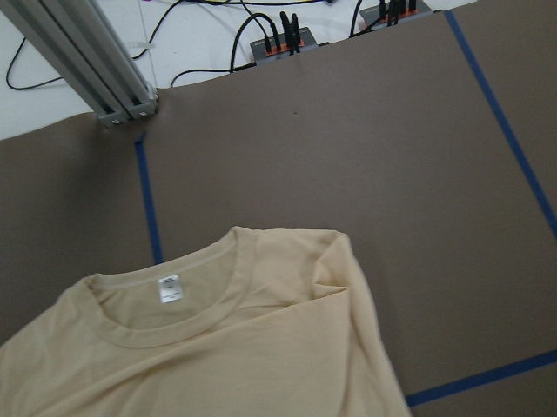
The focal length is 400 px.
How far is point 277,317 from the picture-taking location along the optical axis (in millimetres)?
400

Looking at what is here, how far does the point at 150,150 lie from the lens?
467 millimetres

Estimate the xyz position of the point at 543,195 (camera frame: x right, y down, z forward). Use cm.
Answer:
(27.6, -1.3, 42.1)

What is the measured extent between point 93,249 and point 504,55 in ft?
1.707

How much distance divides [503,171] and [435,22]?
207 millimetres

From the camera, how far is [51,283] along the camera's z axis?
42.5cm

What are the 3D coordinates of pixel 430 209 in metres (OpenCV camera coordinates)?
(0.159, 0.003, 0.424)

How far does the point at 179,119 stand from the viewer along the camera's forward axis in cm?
47.7

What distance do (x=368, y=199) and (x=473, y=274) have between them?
0.127 m

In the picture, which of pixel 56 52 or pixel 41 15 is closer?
pixel 41 15

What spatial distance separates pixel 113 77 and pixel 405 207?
1.145 ft

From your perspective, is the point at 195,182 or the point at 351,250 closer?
the point at 351,250

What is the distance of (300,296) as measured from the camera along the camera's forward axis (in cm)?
40.5

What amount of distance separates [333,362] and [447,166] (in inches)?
9.42

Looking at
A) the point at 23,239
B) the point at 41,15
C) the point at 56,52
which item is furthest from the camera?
the point at 23,239

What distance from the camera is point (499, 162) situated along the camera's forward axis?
1.426ft

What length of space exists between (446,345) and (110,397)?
0.326 metres

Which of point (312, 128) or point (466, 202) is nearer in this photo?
point (466, 202)

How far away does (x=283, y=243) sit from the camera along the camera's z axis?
0.423m

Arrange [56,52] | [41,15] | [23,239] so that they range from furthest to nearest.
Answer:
[23,239]
[56,52]
[41,15]

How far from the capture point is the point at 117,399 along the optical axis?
38.6 centimetres

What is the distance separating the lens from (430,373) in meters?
0.375

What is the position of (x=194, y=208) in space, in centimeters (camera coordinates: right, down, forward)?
(-9.3, 0.2, 44.1)
